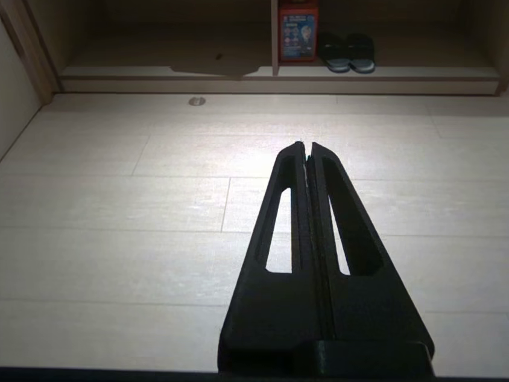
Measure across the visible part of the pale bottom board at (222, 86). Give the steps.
Actual size: about 156.6 cm
Edge pixels: (63, 86), (496, 88)
Apparent size = sqrt((496 - 63)^2 + (88 - 86)^2) = 433 px
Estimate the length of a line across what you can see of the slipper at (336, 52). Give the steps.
Actual size: about 11.0 cm
Edge pixels: (318, 52), (348, 52)
Apparent size = 348 - 318 = 30 px
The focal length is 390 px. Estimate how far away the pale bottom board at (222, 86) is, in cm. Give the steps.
Distance from the camera = focal length * actual size / apparent size = 390 * 156.6 / 433 = 141.0 cm
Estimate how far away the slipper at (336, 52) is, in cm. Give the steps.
Distance from the camera = focal length * actual size / apparent size = 390 * 11.0 / 30 = 143.0 cm
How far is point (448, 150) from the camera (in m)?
1.182
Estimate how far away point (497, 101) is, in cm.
137.4
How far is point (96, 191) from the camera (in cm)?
107.2
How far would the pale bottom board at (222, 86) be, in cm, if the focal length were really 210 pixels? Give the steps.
Distance from the camera = focal length * actual size / apparent size = 210 * 156.6 / 433 = 75.9 cm
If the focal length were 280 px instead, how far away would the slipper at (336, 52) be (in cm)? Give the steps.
Distance from the camera = focal length * actual size / apparent size = 280 * 11.0 / 30 = 102.7 cm
